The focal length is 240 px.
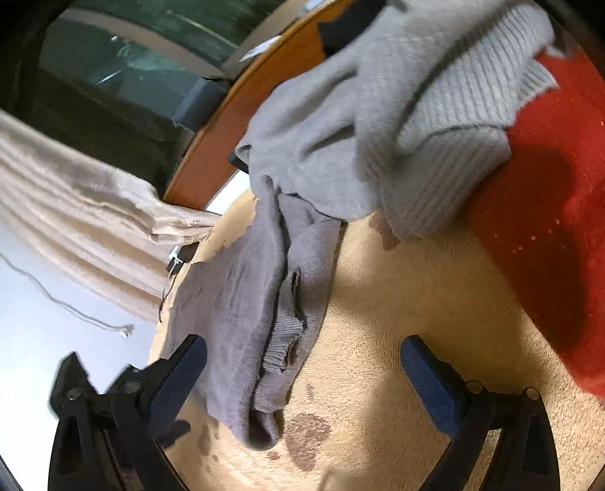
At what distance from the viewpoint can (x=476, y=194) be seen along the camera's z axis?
0.07 metres

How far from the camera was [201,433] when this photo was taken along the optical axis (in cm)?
19.2

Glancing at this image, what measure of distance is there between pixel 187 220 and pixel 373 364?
0.58 m

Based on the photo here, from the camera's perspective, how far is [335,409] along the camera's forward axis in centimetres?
11.5

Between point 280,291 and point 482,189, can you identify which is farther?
point 280,291

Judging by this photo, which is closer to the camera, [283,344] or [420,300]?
[420,300]

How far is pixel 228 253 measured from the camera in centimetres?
35.3

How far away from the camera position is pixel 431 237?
0.13 m

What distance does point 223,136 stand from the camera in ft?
1.33

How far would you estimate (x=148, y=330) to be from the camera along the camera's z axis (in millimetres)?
1080

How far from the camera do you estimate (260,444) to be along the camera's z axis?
123 mm

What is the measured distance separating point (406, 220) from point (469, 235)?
0.145ft

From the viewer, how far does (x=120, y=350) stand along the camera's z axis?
91.5 cm

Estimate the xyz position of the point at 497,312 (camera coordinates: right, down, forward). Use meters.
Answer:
(0.092, 0.029, 0.080)

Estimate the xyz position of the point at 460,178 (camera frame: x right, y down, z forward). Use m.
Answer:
(0.060, -0.027, 0.074)

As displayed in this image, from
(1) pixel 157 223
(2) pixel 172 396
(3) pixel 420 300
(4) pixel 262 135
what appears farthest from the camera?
(1) pixel 157 223

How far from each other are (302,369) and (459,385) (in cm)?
11.5

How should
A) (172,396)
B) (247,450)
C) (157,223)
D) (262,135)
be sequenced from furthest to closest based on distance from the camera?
1. (157,223)
2. (262,135)
3. (247,450)
4. (172,396)

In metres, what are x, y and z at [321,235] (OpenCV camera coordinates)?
(0.014, -0.008, 0.178)

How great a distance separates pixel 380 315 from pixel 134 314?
1.35 metres

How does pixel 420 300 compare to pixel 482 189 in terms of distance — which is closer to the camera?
pixel 482 189

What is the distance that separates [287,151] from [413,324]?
19.2 centimetres

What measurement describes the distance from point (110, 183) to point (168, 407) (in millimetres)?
745
